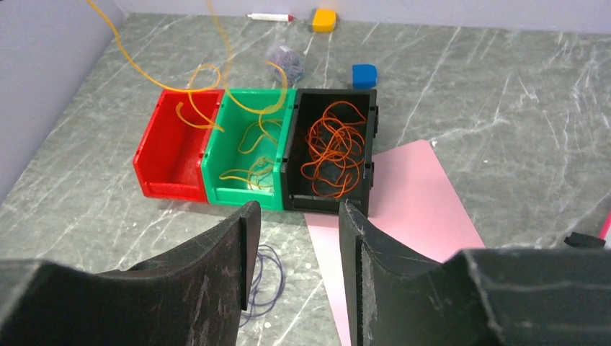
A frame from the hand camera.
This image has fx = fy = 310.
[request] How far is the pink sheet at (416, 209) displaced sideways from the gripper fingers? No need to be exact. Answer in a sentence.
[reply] To line the gripper up with the pink sheet at (416, 209), it needs to move 156 mm right.
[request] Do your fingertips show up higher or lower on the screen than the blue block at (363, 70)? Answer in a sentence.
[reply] The fingertips are lower in the picture.
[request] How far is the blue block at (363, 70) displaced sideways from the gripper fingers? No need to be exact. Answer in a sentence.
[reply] To line the gripper up with the blue block at (363, 70), it needs to move 95 mm right.
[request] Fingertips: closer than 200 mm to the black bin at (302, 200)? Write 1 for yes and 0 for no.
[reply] 0
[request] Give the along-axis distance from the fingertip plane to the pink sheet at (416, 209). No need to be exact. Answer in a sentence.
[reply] Measured along the approach axis, the fingertips are short of the pink sheet at (416, 209) by 166 mm.
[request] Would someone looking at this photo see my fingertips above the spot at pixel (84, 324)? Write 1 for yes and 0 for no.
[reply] 1.
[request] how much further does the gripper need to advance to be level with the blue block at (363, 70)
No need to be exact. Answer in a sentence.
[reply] Counting only the direction the gripper points, the blue block at (363, 70) is ahead of the jaw tips by 403 mm.
